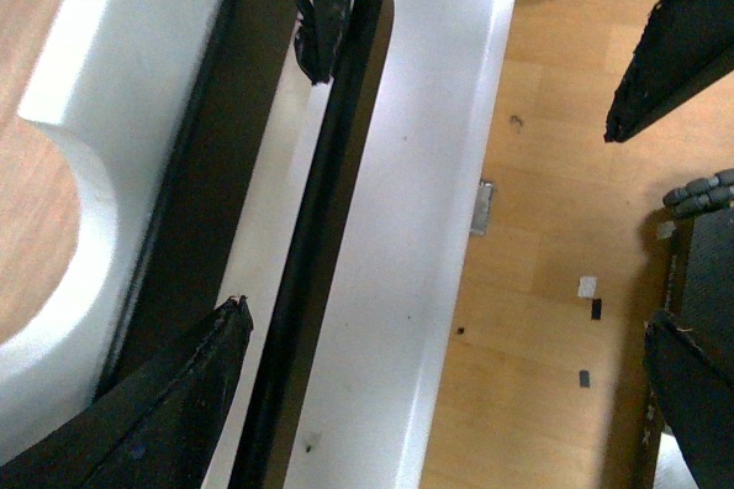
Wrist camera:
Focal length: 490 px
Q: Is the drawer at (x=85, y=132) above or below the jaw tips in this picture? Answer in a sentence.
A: The drawer at (x=85, y=132) appears above the jaw tips in the picture.
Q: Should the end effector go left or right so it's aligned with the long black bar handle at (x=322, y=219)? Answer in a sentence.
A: With the gripper as reference, the long black bar handle at (x=322, y=219) sits to the left.
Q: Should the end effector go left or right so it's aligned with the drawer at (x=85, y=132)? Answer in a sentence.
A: With the gripper as reference, the drawer at (x=85, y=132) sits to the left.
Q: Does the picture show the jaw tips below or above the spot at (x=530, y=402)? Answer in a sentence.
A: The jaw tips appear above the spot at (x=530, y=402) in the picture.
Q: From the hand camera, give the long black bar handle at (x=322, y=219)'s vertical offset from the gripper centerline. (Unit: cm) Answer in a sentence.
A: In the gripper's frame, the long black bar handle at (x=322, y=219) sits relative to its pointing line, up or down, at 1.7 cm up.
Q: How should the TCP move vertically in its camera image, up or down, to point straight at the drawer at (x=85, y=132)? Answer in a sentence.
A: In the wrist camera image, pointing straight at the drawer at (x=85, y=132) requires the gripper to move up.
